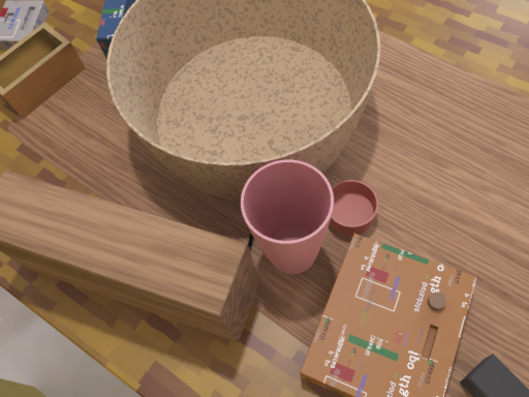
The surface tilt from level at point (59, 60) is 90°.
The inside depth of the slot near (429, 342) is 0.6 cm.
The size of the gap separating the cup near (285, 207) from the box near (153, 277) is 0.8 cm.
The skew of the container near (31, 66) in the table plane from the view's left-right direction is 48°.
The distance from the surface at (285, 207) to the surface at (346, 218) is 6.7 cm.
